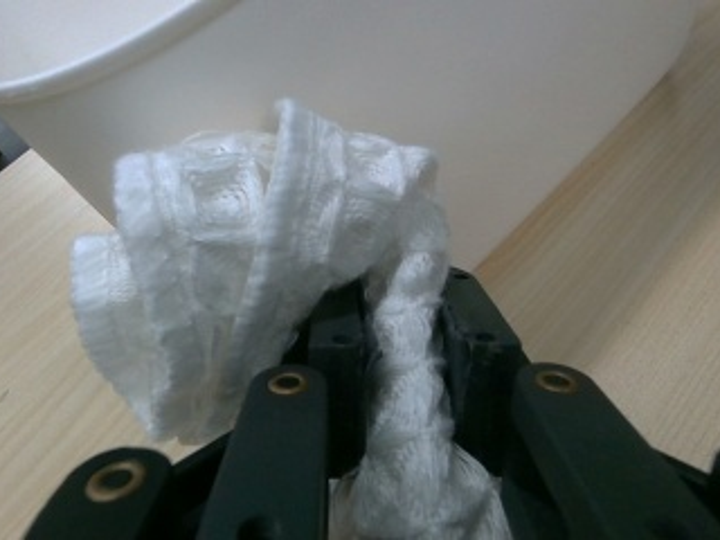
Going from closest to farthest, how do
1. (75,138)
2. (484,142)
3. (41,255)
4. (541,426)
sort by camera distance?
(541,426), (75,138), (484,142), (41,255)

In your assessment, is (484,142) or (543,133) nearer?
(484,142)

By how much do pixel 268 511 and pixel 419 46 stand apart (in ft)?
0.30

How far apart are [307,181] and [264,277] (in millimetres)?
17

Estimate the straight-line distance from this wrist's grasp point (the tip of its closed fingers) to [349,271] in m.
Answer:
0.03

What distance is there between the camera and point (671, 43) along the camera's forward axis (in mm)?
211

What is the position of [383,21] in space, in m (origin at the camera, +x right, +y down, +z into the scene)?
(0.005, -0.048, 0.094)

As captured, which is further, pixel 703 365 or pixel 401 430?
pixel 703 365

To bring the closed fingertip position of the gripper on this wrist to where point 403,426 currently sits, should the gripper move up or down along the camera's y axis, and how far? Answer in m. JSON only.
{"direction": "down", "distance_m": 0.018}

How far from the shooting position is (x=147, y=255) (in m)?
0.07

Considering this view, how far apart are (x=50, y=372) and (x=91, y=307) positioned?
0.21 metres

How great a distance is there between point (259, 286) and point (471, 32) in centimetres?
7.9

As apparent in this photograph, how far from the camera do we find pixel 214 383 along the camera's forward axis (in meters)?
0.09

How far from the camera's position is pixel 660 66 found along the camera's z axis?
21.2 cm

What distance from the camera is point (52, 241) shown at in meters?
0.30

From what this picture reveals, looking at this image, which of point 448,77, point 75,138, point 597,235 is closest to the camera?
point 75,138

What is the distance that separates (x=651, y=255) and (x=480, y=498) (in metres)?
0.15

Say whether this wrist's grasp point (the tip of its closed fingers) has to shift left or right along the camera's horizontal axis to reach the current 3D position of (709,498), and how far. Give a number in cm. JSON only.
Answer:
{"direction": "right", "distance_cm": 3.3}

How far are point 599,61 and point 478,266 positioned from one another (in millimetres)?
86

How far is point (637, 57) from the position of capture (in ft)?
0.63

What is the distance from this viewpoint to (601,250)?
19.6 centimetres

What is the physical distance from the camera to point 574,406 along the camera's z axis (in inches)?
2.55

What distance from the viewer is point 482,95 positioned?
13.3cm

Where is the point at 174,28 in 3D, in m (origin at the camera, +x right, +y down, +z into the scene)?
(-0.029, -0.038, 0.075)

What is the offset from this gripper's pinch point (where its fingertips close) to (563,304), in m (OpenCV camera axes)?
(0.070, 0.007, 0.076)

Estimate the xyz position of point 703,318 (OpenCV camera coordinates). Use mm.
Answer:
(121, 17, 172)

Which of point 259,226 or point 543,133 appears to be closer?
point 259,226
